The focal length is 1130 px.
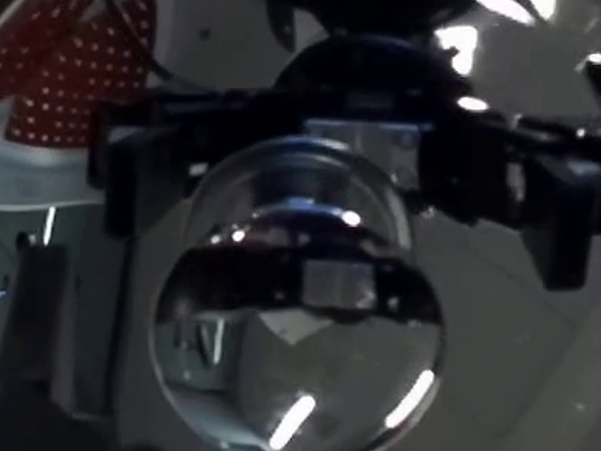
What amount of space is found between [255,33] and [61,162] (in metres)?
0.04

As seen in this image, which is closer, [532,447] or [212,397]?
[212,397]

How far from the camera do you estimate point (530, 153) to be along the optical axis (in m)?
0.19

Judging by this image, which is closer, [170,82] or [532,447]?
[170,82]

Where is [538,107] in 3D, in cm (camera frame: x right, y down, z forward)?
(3.7, -1.9, 18.7)

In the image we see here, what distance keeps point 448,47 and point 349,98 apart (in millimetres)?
17

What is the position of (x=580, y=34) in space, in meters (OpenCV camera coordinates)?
(0.043, -0.030, 0.187)

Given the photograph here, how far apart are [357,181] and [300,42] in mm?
24

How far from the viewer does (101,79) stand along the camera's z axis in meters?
0.18

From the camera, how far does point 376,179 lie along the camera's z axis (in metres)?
0.18

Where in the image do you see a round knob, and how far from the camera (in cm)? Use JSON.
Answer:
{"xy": [300, 343], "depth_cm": 18.8}

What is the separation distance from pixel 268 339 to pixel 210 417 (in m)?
0.02

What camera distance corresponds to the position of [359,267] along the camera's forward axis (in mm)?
179

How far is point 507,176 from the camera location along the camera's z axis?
18.7 centimetres

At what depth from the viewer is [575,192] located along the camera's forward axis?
184mm

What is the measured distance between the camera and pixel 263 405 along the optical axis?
18.9 centimetres

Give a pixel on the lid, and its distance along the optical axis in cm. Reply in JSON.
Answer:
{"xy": [510, 374], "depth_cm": 20.2}

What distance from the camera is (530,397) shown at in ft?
0.67

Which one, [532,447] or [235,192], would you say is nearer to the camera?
[235,192]
